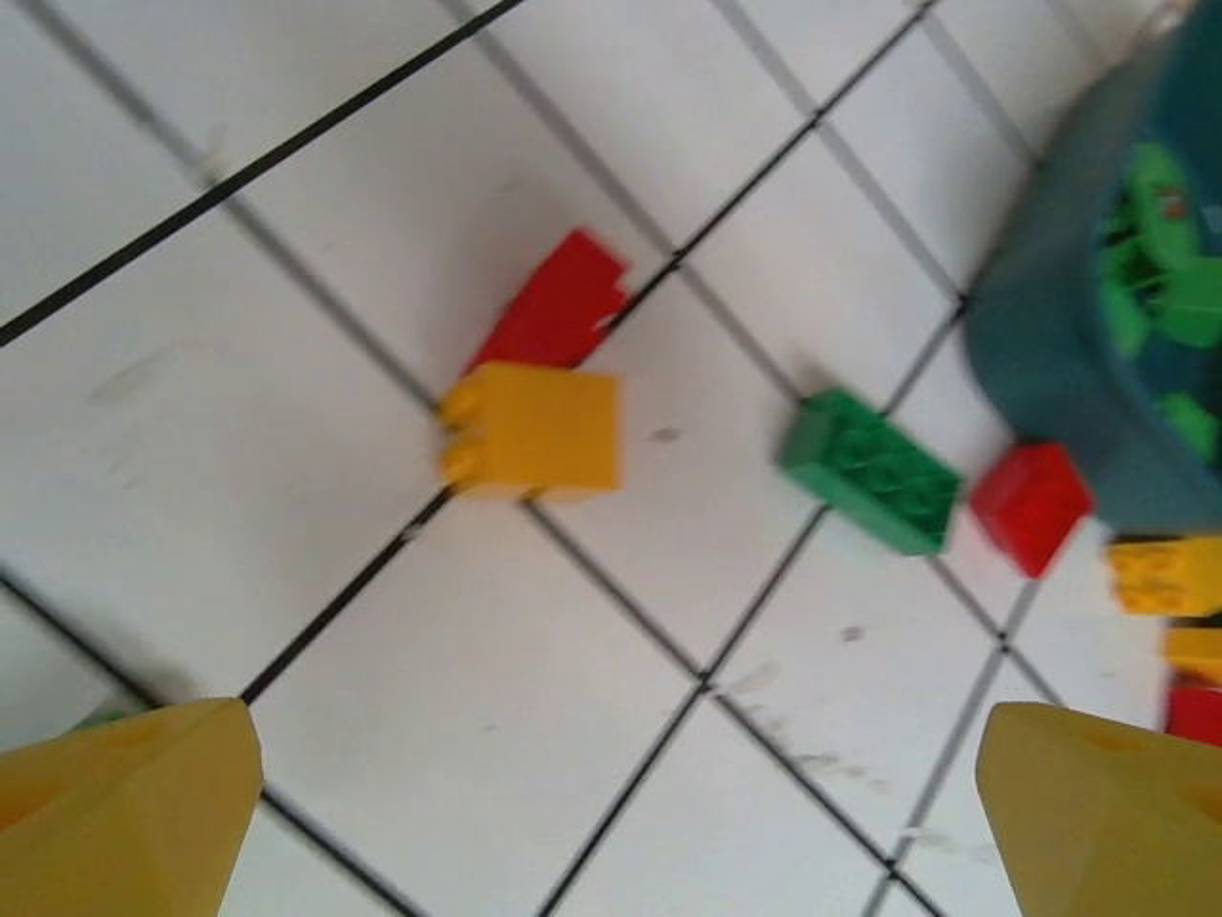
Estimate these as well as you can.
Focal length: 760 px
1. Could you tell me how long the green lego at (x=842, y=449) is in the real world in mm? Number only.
67
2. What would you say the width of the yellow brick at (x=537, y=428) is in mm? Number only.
32
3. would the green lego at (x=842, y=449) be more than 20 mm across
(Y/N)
Y
